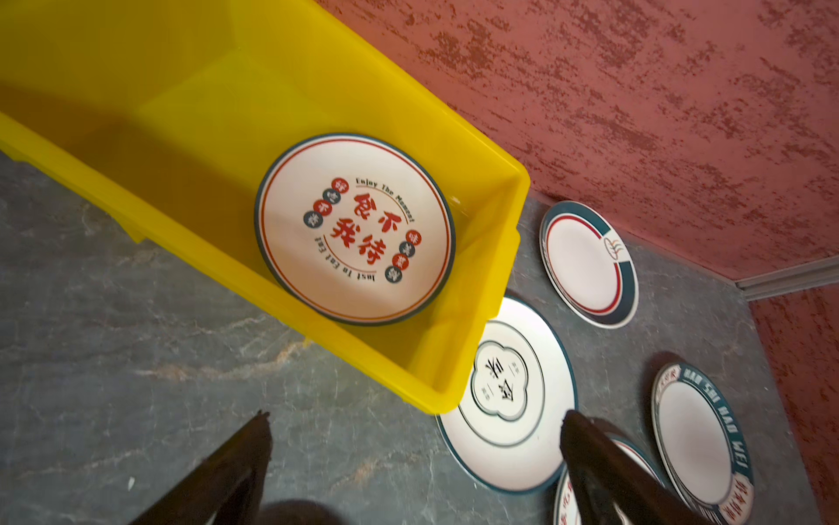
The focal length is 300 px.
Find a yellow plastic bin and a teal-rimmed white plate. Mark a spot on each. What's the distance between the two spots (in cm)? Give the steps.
Yellow plastic bin: pixel (158, 99), depth: about 28.6 cm
Teal-rimmed white plate: pixel (502, 427), depth: about 29.8 cm
Difference in the image plane: about 45.4 cm
Depth difference = 29.8 - 28.6 = 1.2 cm
Distance = sqrt(difference in the image plane^2 + depth difference^2) = sqrt(45.4^2 + 1.2^2) = 45.4 cm
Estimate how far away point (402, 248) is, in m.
0.31
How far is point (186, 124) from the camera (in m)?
0.29
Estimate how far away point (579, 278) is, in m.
0.43
